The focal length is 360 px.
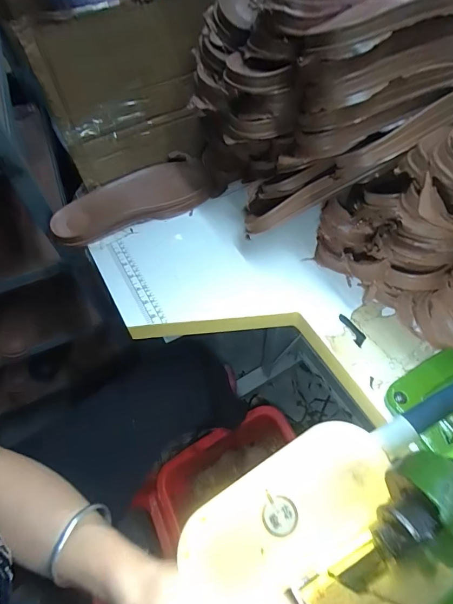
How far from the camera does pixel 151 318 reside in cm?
49.1

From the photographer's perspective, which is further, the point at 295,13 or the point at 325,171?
the point at 325,171

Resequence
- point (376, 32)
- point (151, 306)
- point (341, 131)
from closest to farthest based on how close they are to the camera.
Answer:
1. point (376, 32)
2. point (341, 131)
3. point (151, 306)

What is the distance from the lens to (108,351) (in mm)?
1131

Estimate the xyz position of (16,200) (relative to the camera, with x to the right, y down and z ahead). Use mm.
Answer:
(-335, -163, 576)

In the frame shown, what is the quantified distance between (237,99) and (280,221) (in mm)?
154

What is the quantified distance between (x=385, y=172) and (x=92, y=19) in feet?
1.522

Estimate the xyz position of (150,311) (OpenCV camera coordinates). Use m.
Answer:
(-0.105, 0.013, 0.497)

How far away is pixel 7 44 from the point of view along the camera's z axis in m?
1.234

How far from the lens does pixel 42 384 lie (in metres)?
1.144

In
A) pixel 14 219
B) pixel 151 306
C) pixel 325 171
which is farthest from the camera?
pixel 14 219

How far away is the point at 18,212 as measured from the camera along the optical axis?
0.595m

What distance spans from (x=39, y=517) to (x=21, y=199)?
0.480 meters

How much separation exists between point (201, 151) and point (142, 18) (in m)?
0.204

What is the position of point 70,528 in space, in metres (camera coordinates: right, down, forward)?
(-0.127, 0.184, 0.296)

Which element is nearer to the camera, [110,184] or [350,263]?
[350,263]

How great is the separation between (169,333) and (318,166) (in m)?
0.295

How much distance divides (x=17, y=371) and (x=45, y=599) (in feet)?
2.957

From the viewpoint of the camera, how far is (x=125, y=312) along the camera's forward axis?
50.1 centimetres

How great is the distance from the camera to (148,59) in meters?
0.637

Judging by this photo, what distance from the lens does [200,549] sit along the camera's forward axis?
0.396ft

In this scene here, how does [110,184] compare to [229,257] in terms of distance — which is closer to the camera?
[110,184]

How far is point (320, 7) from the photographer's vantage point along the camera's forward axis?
35.5 centimetres
